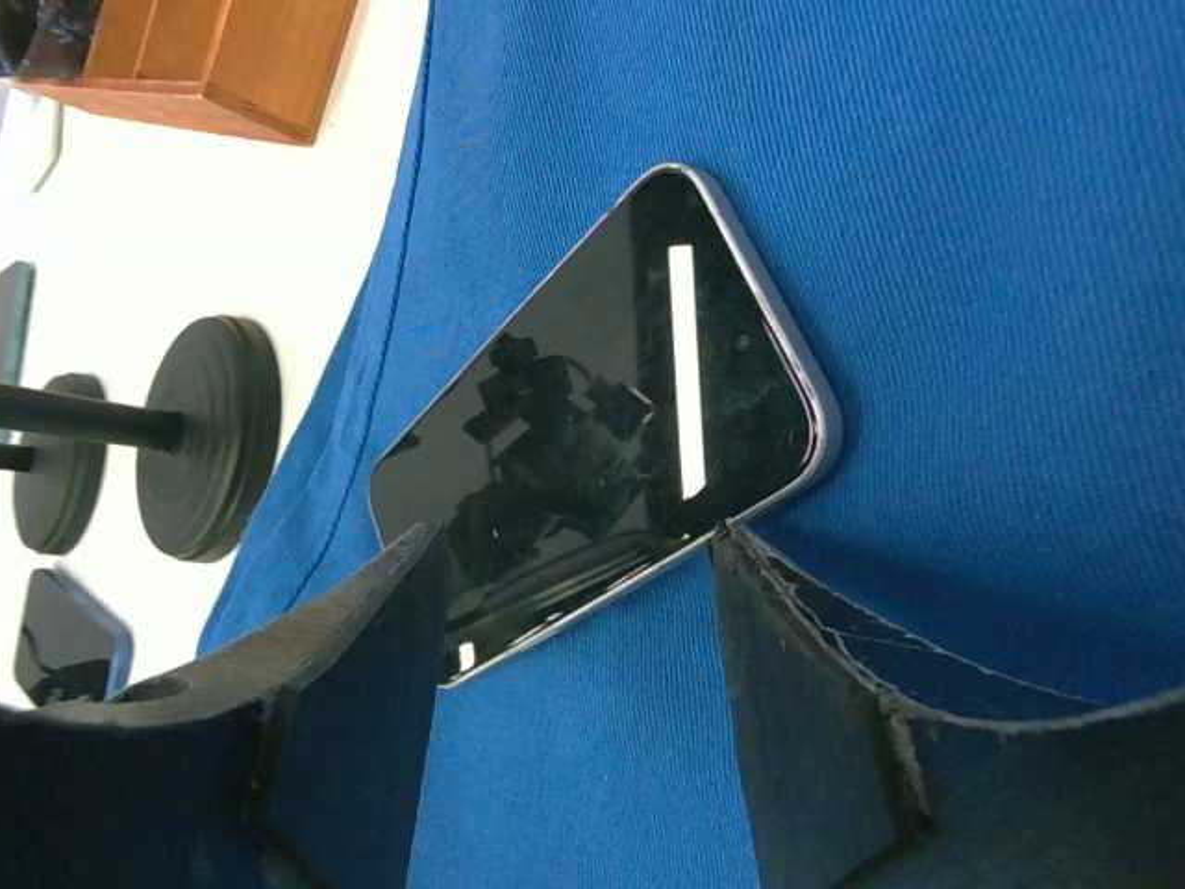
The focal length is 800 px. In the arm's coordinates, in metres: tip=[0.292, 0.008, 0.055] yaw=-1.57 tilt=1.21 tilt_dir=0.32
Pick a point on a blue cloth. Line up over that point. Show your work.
Blue cloth: at (1052, 184)
Spot straight below the gripper: (646, 544)
Gap right in the image ≈ 0.081 m
Gap up in the image ≈ 0.047 m
Image right, in the arm's axes = (cos(yaw), sin(yaw)) = (cos(-1.57), sin(-1.57)) = (0.001, -1.000)
Image up, in the arm's axes = (-sin(yaw), cos(yaw)) = (1.000, 0.001)
Move = gap right × image right + gap up × image up = 0.081 × (0.001, -1.000) + 0.047 × (1.000, 0.001) = (0.047, -0.081) m
Target = tip + move = (0.292, 0.008) + (0.047, -0.081) = (0.339, -0.073) m
Length of the move = √(0.047² + (-0.081)²) = 0.094 m
Lined up already (within 0.02 m)? 0.094 ≥ 0.02, so no
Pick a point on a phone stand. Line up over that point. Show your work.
Phone stand: at (202, 430)
Spot straight below the gripper: (646, 544)
Gap right in the image ≈ -0.241 m
Gap up in the image ≈ 0.062 m
Image right, in the arm's axes = (cos(yaw), sin(yaw)) = (cos(-1.57), sin(-1.57)) = (0.001, -1.000)
Image up, in the arm's axes = (-sin(yaw), cos(yaw)) = (1.000, 0.001)
Move = gap right × image right + gap up × image up = -0.241 × (0.001, -1.000) + 0.062 × (1.000, 0.001) = (0.062, 0.241) m
Target = tip + move = (0.292, 0.008) + (0.062, 0.241) = (0.354, 0.249) m
Length of the move = √(0.062² + 0.241²) = 0.249 m
Lined up already (within 0.02 m)? 0.249 ≥ 0.02, so no
